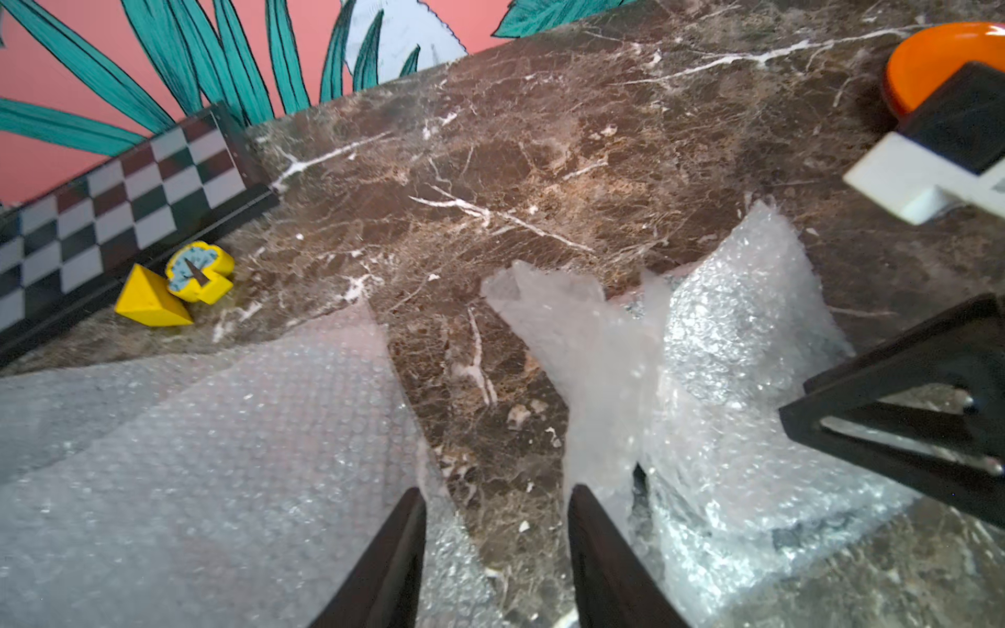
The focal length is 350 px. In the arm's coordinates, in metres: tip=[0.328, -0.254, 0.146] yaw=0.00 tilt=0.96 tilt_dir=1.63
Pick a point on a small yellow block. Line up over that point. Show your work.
Small yellow block: pixel (144, 304)
Spot straight below the gripper: (513, 505)
Error right in the picture ~ -0.283 m
Error up in the picture ~ 0.129 m
Picture right, in the arm's axes = (cos(yaw), sin(yaw)) = (cos(0.00), sin(0.00)) = (1.000, 0.000)
Picture up, in the arm's axes = (-sin(yaw), cos(yaw)) = (0.000, 1.000)
Move = error right * picture right + error up * picture up = -0.283 * (1.000, 0.000) + 0.129 * (0.000, 1.000) = (-0.283, 0.129) m
New position = tip + move = (0.328, -0.254) + (-0.283, 0.129) = (0.045, -0.125) m
Length of the move = sqrt((-0.283)**2 + 0.129**2) = 0.311 m
Lined up already (within 0.02 m)? 0.311 >= 0.02, so no
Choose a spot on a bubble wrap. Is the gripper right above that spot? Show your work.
Bubble wrap: pixel (280, 454)
Spot straight below the gripper: (513, 505)
Error right in the picture ~ -0.157 m
Error up in the picture ~ 0.028 m
Picture right, in the arm's axes = (cos(yaw), sin(yaw)) = (cos(0.00), sin(0.00)) = (1.000, 0.000)
Picture up, in the arm's axes = (-sin(yaw), cos(yaw)) = (0.000, 1.000)
Move = error right * picture right + error up * picture up = -0.157 * (1.000, 0.000) + 0.028 * (0.000, 1.000) = (-0.157, 0.028) m
New position = tip + move = (0.328, -0.254) + (-0.157, 0.028) = (0.171, -0.226) m
Length of the move = sqrt((-0.157)**2 + 0.028**2) = 0.159 m
Lined up (within 0.02 m)? 0.159 >= 0.02, so no
